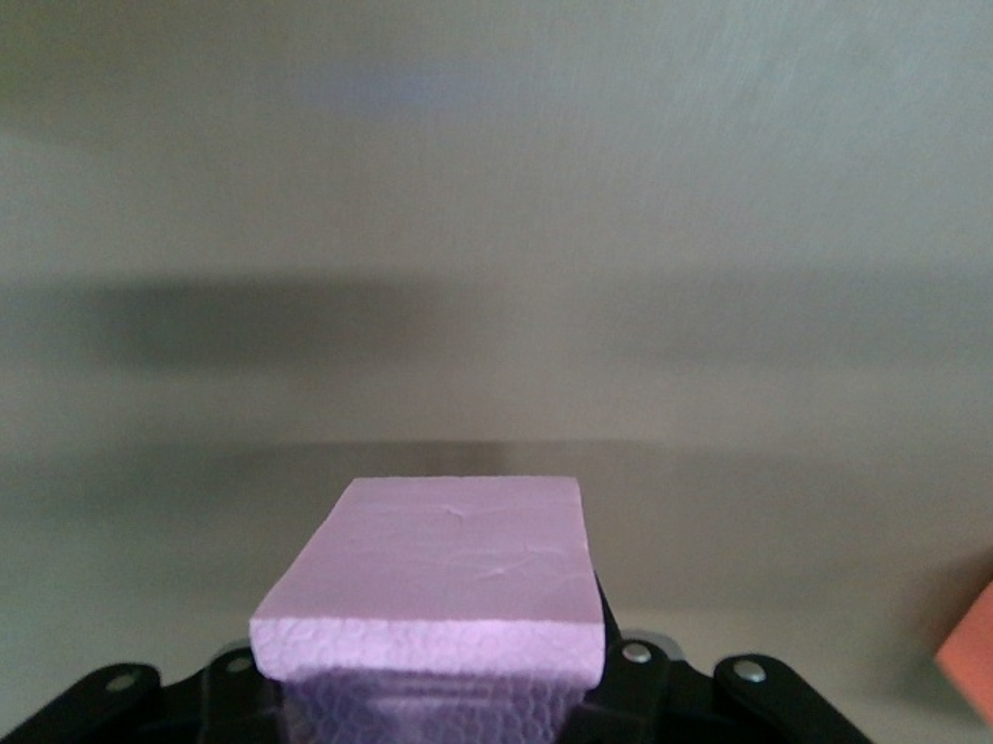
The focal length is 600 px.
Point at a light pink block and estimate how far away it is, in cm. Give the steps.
Pixel: (429, 574)
Edges: (282, 576), (594, 583)
Size in pixels = sqrt((594 - 282)^2 + (583 - 576)^2) = 312 px
Physical size ≈ 5.8 cm
Depth = focal length * physical size / size in pixels = 600 * 5.8 / 312 = 11.2 cm
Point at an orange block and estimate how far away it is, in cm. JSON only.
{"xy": [967, 650], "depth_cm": 22.3}
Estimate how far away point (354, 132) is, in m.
0.183
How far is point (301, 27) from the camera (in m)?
0.176
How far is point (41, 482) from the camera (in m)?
0.223
